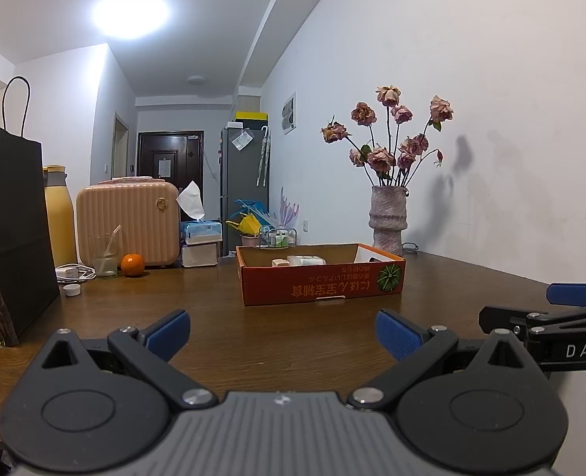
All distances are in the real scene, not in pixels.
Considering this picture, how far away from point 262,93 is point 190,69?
3.483ft

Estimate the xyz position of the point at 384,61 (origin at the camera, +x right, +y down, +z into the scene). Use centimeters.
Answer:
(45.3, -85.6, 118.7)

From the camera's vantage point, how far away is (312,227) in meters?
2.20

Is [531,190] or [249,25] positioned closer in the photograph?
[531,190]

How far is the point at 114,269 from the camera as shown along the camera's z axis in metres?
0.64

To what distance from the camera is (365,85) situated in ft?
4.52

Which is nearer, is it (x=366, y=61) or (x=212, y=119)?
(x=366, y=61)

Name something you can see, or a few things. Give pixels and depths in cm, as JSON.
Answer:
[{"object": "round ceiling light", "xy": [129, 13], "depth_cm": 176.6}]

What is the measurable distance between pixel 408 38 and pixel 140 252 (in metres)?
1.33

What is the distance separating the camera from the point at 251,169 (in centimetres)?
333.0

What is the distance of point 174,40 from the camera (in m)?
2.47

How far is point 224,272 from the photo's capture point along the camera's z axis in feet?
2.39

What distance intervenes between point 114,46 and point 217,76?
63.47 inches

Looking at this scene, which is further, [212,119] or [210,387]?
[212,119]

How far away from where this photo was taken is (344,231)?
1.73 meters

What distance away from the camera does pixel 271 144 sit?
3.26m

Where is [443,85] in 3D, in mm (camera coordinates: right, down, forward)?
(561, -562, 868)

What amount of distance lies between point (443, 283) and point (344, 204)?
3.727ft
